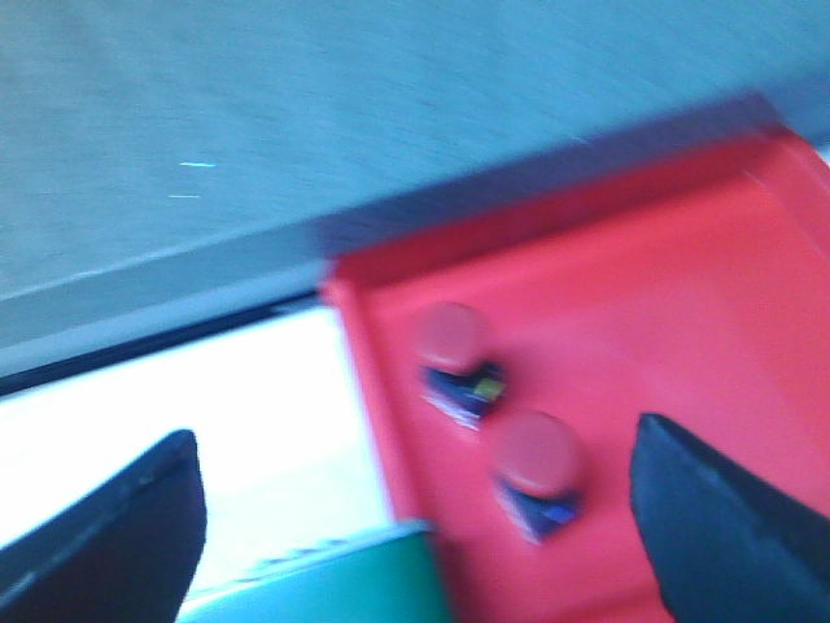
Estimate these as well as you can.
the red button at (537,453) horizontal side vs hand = right
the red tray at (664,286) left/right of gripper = right
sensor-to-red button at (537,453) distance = 28.1 centimetres
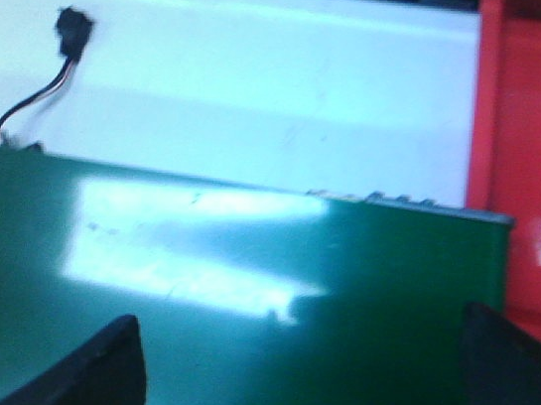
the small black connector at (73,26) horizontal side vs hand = left
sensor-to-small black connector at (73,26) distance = 36.4 centimetres
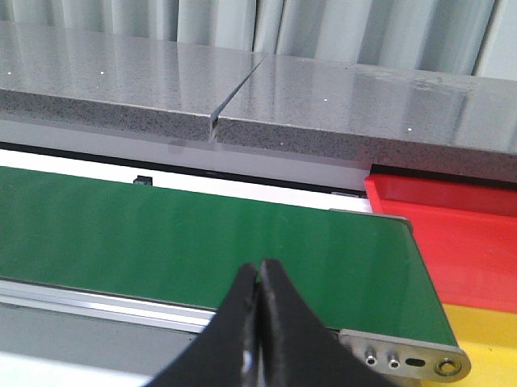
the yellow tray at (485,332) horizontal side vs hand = right
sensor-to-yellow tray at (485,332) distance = 33.5 centimetres
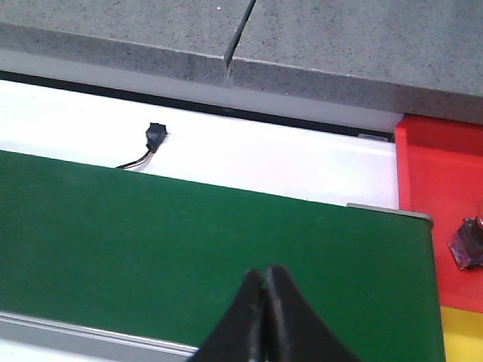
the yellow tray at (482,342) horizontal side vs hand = right
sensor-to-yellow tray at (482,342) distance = 36.8 centimetres
